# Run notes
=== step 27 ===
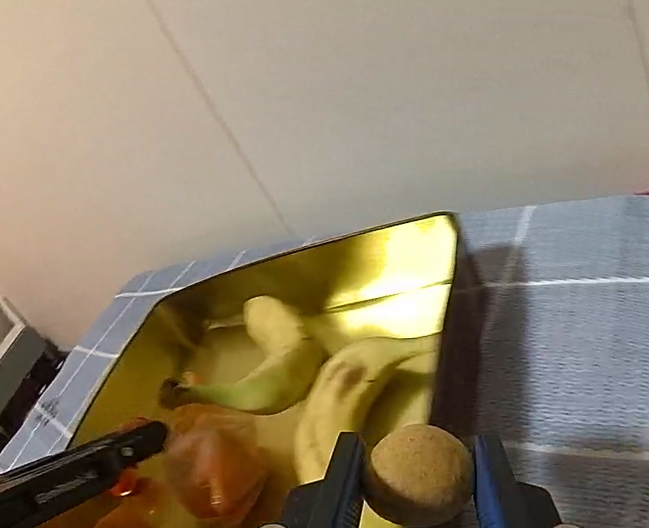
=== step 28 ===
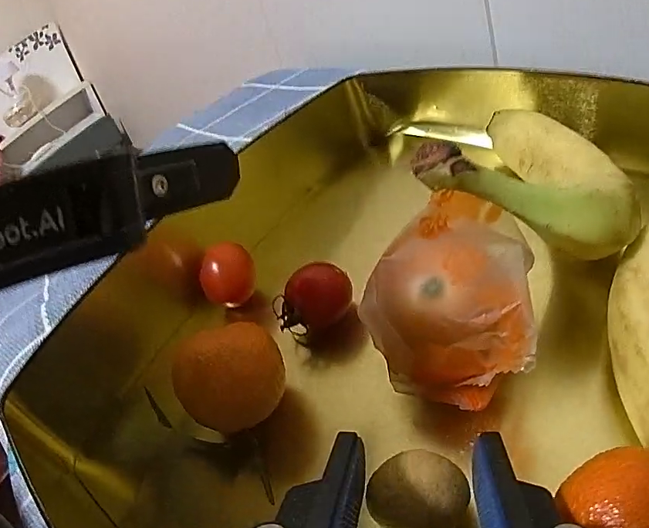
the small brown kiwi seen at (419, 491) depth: 11cm
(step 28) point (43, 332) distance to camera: 28cm
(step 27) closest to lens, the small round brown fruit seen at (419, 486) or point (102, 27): The small round brown fruit seen at (419, 486)
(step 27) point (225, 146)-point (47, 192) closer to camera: Point (225, 146)
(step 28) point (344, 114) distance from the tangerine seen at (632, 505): 27cm
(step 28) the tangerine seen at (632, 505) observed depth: 7cm
